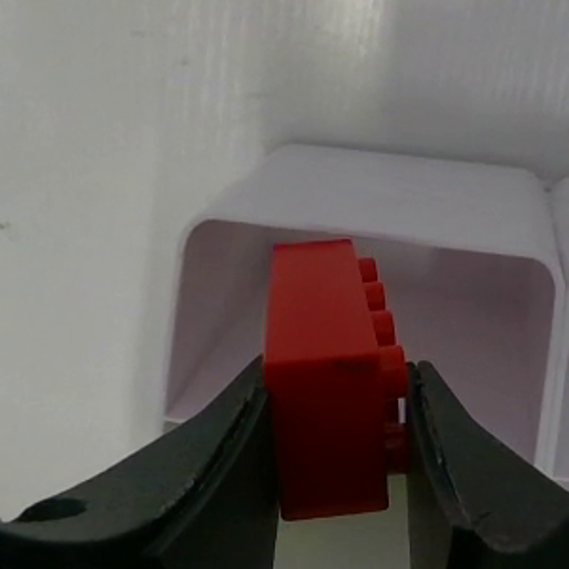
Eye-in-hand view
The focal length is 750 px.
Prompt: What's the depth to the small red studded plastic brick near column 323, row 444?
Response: 129 mm

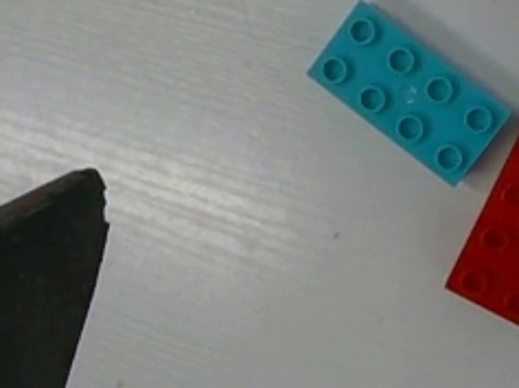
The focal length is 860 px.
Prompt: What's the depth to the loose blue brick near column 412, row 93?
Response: 286 mm

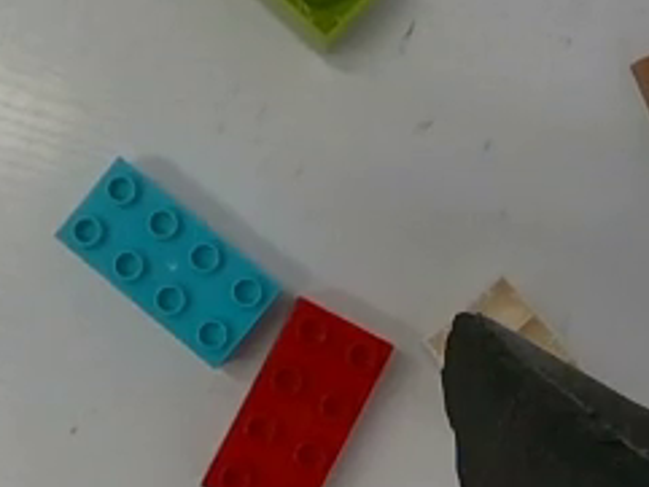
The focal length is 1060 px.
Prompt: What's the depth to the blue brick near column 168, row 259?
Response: 315 mm

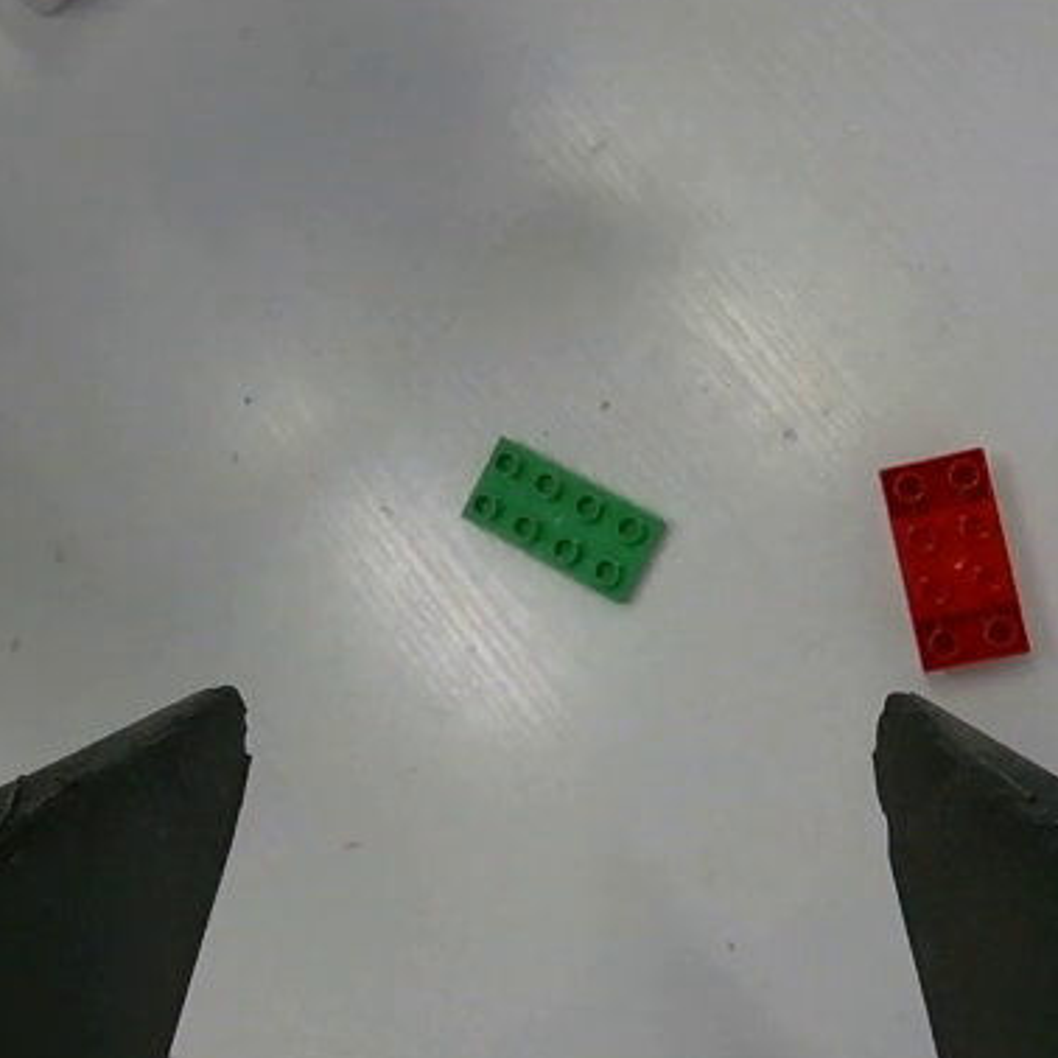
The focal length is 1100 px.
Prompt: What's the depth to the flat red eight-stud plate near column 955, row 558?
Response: 330 mm

